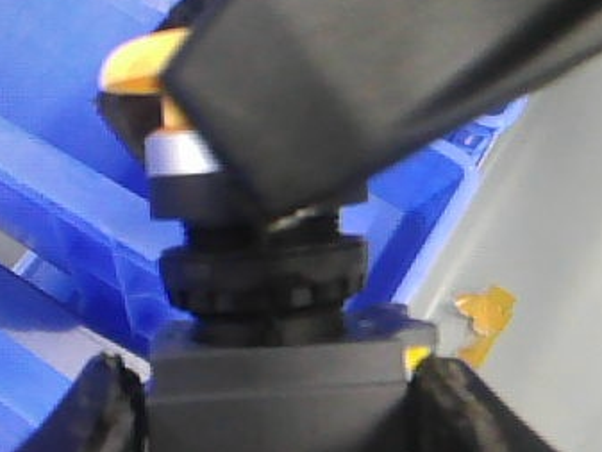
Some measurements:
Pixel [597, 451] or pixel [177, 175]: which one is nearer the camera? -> Pixel [177, 175].
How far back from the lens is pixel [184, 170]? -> 11.0 centimetres.
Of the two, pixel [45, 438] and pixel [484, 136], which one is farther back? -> Pixel [484, 136].
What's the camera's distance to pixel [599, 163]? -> 132.2 centimetres.
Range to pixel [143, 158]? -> 12.5 centimetres.
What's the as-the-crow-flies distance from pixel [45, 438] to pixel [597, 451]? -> 116.1 centimetres.
